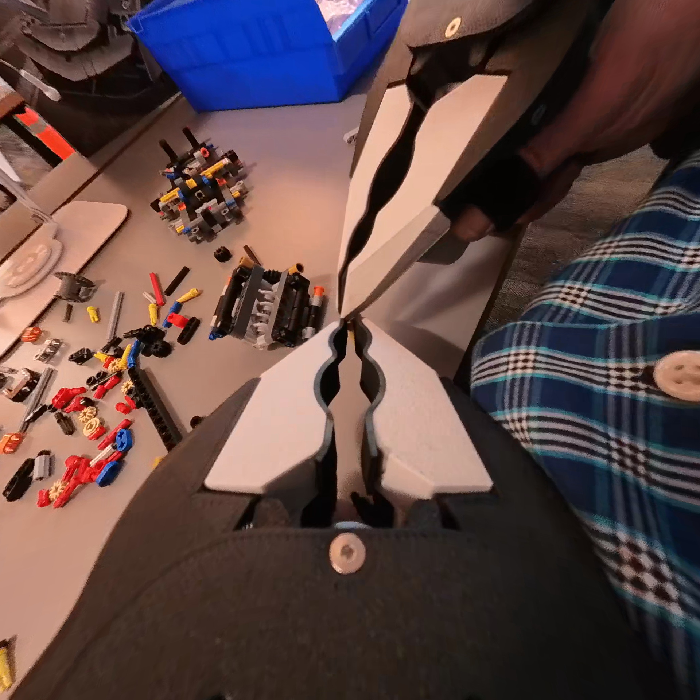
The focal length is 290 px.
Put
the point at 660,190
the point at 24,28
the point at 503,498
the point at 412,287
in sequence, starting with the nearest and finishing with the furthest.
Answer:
1. the point at 503,498
2. the point at 660,190
3. the point at 412,287
4. the point at 24,28

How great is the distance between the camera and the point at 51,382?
0.818ft

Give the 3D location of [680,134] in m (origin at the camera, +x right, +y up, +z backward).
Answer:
(0.156, 0.102, -0.138)

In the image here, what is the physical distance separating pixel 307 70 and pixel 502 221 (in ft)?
1.061

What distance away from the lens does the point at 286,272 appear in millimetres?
196

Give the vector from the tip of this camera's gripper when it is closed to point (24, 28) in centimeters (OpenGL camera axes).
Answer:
(-42.8, 40.8, -23.5)

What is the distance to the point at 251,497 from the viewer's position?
0.062 m

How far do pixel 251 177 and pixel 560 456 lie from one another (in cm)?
35.4

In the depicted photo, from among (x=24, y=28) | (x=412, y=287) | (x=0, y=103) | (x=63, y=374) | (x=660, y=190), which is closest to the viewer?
(x=660, y=190)

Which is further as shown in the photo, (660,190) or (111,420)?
(111,420)

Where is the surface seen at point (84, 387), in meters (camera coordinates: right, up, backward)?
(-0.213, -0.030, -0.236)

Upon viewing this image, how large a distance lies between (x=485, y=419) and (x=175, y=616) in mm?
75

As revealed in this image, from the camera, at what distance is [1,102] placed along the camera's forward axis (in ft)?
3.670

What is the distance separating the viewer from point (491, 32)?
94 mm

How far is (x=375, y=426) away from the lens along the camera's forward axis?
0.254ft

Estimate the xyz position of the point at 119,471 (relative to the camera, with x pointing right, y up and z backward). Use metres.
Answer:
(-0.148, -0.078, -0.189)

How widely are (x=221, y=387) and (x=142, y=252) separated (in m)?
0.209

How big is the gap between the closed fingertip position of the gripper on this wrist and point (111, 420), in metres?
0.193

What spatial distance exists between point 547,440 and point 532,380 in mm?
16

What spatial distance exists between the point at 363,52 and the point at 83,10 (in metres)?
0.422

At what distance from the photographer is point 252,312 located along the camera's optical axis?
199 millimetres

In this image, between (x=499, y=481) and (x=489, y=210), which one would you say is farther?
(x=489, y=210)

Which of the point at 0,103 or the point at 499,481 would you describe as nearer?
the point at 499,481

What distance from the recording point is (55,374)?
0.254 meters

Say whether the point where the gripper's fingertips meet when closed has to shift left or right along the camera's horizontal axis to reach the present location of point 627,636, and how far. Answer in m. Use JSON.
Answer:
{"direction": "right", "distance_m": 0.041}

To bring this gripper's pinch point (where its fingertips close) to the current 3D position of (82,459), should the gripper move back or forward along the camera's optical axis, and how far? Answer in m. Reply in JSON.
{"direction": "forward", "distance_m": 0.045}

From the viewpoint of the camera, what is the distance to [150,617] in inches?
1.67
